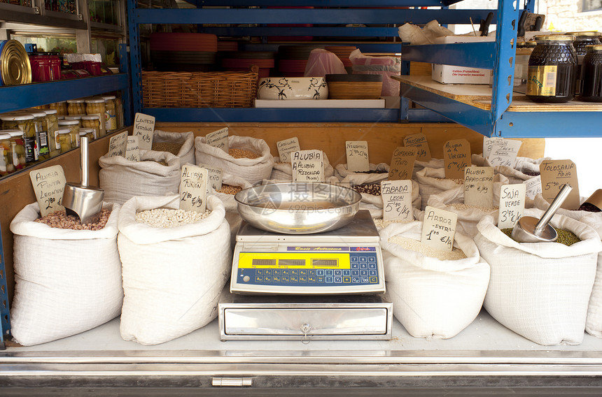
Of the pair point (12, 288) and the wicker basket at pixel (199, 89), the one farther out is the wicker basket at pixel (199, 89).
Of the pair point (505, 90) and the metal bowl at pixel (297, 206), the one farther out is the metal bowl at pixel (297, 206).
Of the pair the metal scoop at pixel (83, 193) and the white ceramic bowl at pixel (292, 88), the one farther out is the white ceramic bowl.
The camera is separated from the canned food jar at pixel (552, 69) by 6.0 ft.
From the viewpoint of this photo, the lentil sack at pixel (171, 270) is 6.2 ft away.
